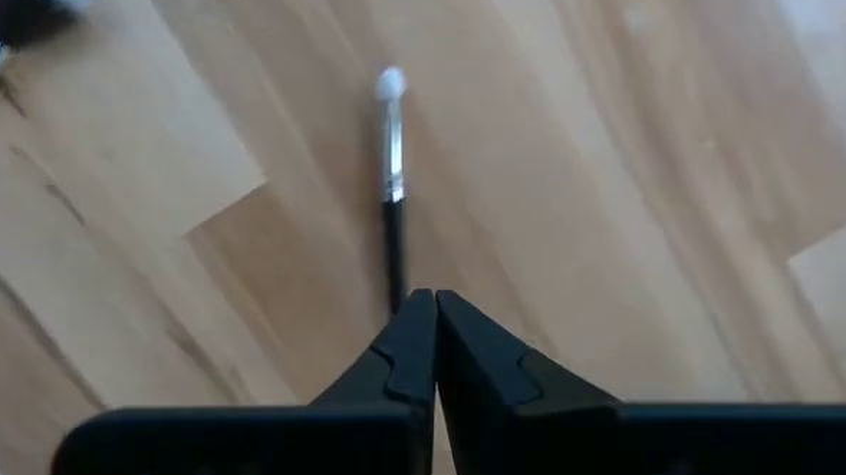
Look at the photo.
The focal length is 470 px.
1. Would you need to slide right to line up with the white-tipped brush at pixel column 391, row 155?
no
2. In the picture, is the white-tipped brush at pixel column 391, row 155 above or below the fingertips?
In the picture, the white-tipped brush at pixel column 391, row 155 is above the fingertips.
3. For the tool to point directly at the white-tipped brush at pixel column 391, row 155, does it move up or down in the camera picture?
Shift up.
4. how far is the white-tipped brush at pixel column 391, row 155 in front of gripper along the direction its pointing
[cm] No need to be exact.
5 cm forward.
